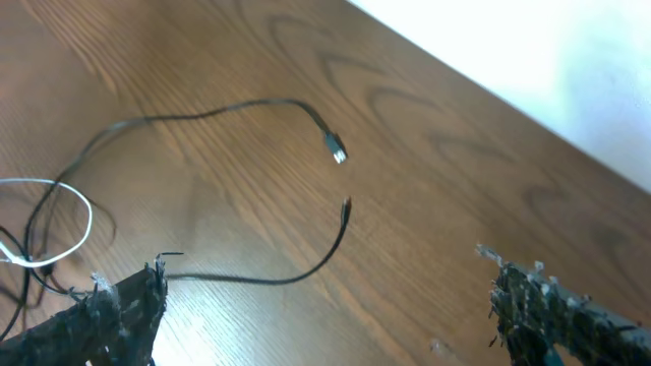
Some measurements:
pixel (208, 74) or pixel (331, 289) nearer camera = pixel (331, 289)
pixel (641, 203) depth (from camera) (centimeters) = 39
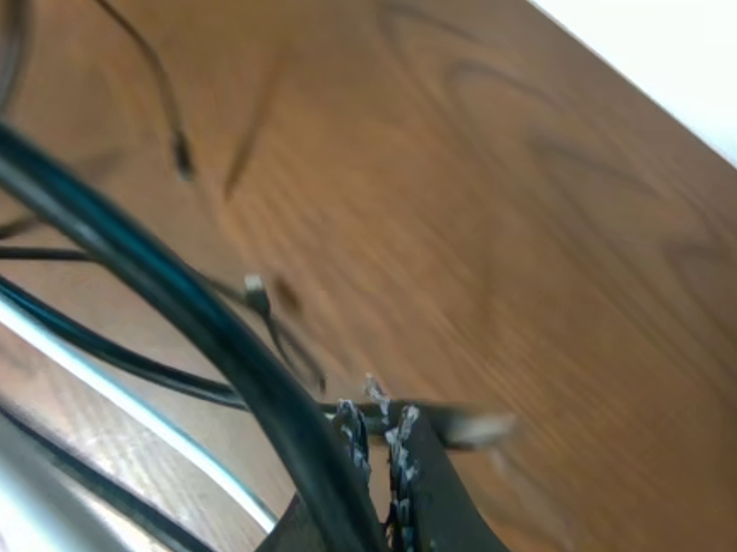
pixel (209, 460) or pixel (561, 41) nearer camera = pixel (209, 460)
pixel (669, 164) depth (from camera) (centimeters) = 45
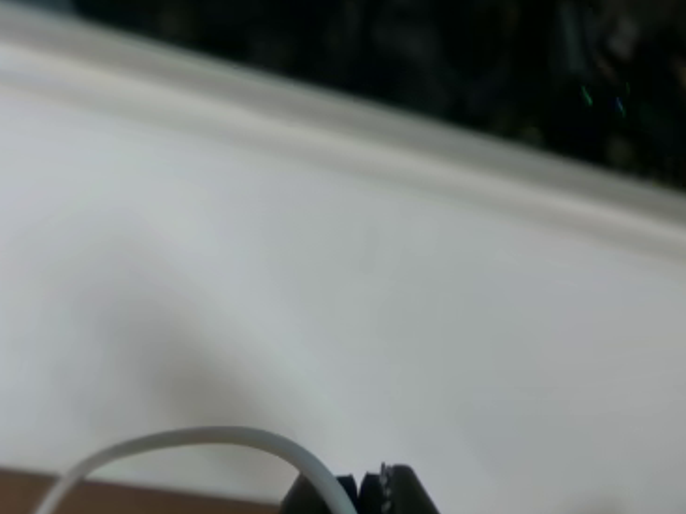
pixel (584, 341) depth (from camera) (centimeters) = 46
